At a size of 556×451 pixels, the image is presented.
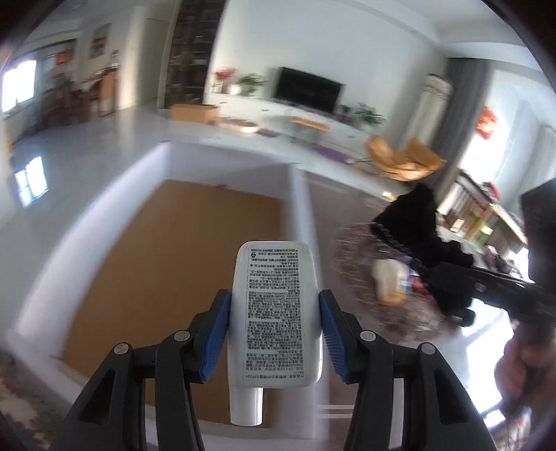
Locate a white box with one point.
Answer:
(295, 194)

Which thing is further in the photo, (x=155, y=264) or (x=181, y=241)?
(x=181, y=241)

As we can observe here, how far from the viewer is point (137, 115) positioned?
8.096ft

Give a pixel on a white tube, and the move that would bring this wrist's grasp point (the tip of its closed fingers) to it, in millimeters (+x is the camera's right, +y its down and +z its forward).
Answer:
[276, 312], offset (2, 3, -22)

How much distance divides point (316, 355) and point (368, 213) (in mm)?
538

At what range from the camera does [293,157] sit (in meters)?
2.129

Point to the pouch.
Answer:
(413, 215)

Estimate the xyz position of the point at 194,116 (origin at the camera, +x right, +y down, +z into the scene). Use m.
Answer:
(-1.040, -1.642, 2.349)

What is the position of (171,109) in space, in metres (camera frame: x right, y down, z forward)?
(-1.391, -1.803, 2.308)

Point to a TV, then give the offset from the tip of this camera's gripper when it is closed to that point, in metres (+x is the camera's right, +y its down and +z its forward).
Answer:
(307, 88), offset (0.471, -2.080, 2.203)

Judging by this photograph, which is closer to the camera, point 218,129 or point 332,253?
point 332,253

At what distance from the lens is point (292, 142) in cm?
250.5

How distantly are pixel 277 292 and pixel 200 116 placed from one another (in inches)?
115.29

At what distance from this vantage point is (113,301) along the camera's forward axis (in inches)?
8.63

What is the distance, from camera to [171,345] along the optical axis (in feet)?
0.239

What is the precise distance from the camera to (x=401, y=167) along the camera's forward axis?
1.703m

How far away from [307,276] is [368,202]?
57.9 cm

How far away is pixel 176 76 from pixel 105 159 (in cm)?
194.0

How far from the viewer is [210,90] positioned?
2420mm

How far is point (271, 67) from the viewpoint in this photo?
2.229 meters

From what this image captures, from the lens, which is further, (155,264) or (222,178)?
(222,178)
